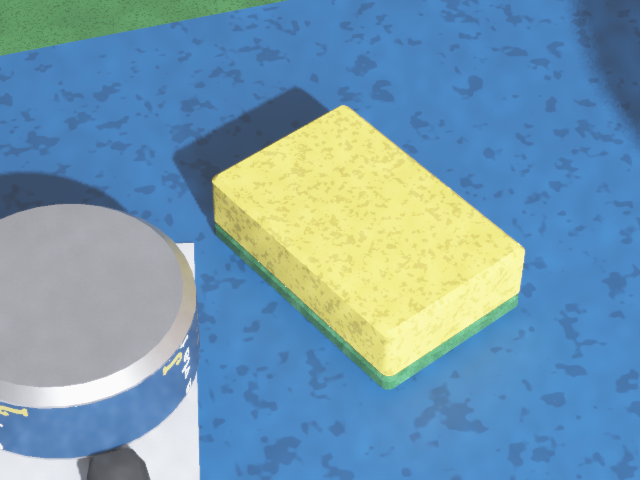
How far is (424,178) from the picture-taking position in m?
0.598

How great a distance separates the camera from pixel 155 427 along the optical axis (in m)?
0.553

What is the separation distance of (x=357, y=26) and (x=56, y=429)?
0.237 meters

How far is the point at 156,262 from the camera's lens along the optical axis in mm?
561

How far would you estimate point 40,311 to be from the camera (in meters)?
0.546

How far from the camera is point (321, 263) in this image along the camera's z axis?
22.47 inches

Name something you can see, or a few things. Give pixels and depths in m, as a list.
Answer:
- sponge (367, 244): 0.577 m

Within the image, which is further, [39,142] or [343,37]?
[343,37]

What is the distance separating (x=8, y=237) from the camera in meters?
0.567

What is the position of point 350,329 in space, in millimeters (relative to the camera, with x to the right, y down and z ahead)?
(10, 29, 569)

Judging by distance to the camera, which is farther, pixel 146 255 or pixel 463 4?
pixel 463 4

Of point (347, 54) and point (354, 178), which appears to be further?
point (347, 54)

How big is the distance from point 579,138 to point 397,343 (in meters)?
0.141

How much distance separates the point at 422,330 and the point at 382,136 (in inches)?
3.28

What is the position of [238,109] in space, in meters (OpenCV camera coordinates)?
(-0.031, -0.049, 0.664)

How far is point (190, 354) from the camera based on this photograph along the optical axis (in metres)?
0.555

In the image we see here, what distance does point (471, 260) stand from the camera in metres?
0.572

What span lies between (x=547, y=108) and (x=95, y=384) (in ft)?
0.742
